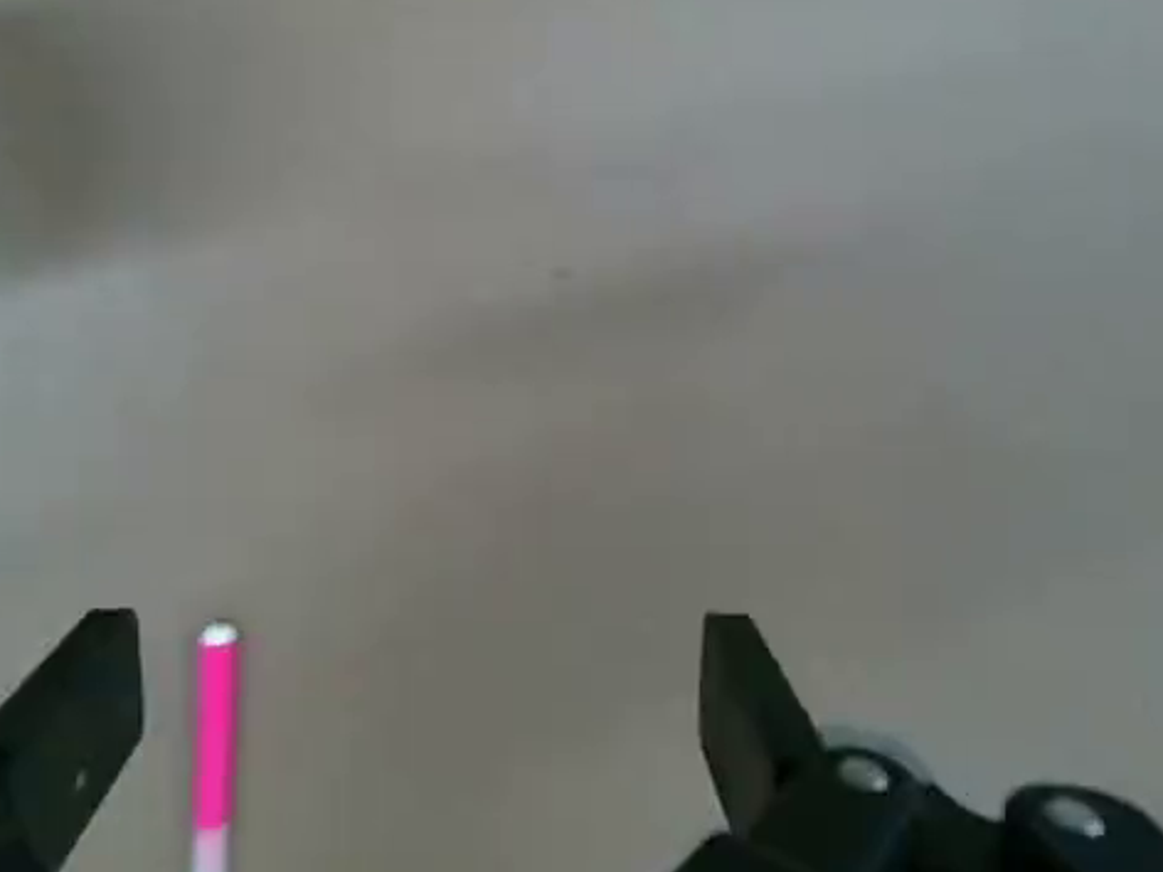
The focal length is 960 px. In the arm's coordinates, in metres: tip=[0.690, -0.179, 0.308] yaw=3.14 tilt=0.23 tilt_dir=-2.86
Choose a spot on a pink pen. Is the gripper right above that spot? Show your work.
Pink pen: at (213, 745)
Where the gripper would land: (329, 384)
Offset right in the image ≈ -0.058 m
Offset up in the image ≈ -0.169 m
Image right, in the arm's axes = (cos(yaw), sin(yaw)) = (cos(3.14), sin(3.14)) = (-1.000, 0.002)
Image up, in the arm's axes = (-sin(yaw), cos(yaw)) = (-0.002, -1.000)
Move = offset right × image right + offset up × image up = -0.058 × (-1.000, 0.002) + (-0.169) × (-0.002, -1.000) = (0.058, 0.169) m
Target = tip + move = (0.690, -0.179) + (0.058, 0.169) = (0.748, -0.010) m
Distance to move = √(0.058² + 0.169²) = 0.179 m
Lined up (within 0.02 m)? 0.179 ≥ 0.02, so no
